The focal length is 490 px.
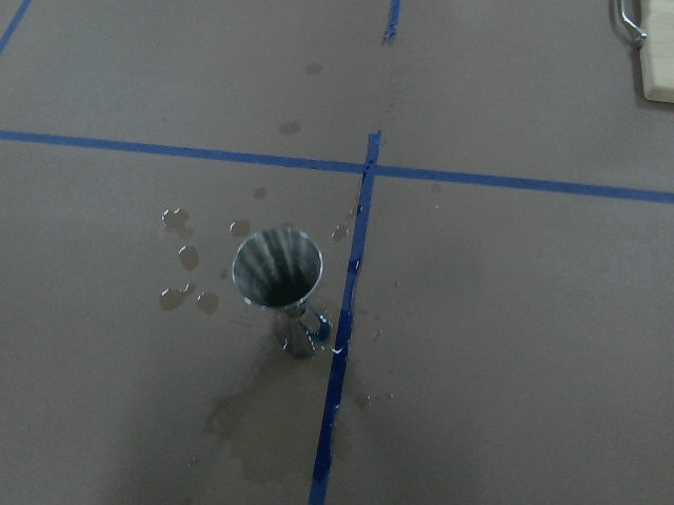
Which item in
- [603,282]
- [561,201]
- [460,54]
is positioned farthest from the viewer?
[460,54]

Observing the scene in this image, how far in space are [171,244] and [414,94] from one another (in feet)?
0.828

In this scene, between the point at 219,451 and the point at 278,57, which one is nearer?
the point at 219,451

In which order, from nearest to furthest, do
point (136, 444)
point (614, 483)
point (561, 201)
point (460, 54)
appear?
point (614, 483), point (136, 444), point (561, 201), point (460, 54)

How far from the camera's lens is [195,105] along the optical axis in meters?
0.458

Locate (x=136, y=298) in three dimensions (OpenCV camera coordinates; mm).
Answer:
(-156, 33, 380)

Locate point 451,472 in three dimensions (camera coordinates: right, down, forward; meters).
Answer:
(0.073, 0.140, 0.313)

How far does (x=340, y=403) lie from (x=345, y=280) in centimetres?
9.1

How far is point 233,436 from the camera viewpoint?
0.332 meters

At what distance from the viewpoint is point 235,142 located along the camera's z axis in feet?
1.434

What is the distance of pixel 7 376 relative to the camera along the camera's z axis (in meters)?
0.361

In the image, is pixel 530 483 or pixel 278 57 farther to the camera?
pixel 278 57

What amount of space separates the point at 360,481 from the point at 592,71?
1.321 feet

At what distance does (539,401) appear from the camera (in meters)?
0.328

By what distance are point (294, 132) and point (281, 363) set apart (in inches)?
8.15

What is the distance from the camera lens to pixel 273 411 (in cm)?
33.7

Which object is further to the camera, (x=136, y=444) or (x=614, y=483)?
(x=136, y=444)

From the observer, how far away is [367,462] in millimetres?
319

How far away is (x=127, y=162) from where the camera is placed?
1.430 ft

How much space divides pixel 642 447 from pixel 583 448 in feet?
0.122

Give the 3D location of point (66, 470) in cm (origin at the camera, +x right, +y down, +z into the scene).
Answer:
(-18.3, 14.6, 32.9)

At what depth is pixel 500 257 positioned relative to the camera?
1.227 ft

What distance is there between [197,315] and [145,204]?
0.114m
